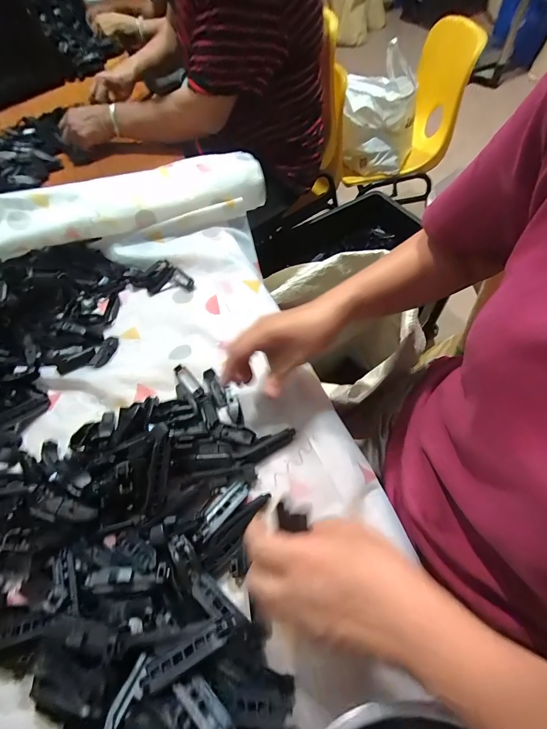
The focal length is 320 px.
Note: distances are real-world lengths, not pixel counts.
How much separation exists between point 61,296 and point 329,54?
781mm

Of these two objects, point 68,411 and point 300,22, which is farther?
point 300,22

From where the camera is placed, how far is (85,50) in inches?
41.08

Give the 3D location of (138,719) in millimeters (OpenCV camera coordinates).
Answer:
(-103, 271, 247)

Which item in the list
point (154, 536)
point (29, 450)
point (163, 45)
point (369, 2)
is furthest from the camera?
point (369, 2)

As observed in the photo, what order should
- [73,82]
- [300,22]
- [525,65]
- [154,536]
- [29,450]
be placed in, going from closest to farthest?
1. [154,536]
2. [29,450]
3. [300,22]
4. [73,82]
5. [525,65]

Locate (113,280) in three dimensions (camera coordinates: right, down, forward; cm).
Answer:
(-25.7, -13.5, 52.1)

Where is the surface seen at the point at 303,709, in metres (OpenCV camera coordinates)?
(0.023, 0.262, 0.245)

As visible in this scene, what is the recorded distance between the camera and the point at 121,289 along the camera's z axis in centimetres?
51.4

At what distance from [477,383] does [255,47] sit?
73.3cm

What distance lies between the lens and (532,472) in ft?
0.619

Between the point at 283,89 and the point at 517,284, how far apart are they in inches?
28.63

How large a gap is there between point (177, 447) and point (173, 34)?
92.7 cm

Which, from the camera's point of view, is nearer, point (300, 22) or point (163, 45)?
point (300, 22)

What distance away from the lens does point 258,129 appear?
2.412ft

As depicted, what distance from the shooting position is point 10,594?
30.5 cm

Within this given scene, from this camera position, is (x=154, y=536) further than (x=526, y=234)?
Yes

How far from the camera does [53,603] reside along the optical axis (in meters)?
0.272

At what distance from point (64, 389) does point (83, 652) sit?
292 mm

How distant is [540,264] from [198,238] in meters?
0.473

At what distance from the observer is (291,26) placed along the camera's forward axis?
24.28 inches

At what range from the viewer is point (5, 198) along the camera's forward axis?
0.463 metres

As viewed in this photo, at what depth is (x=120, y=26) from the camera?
3.590ft
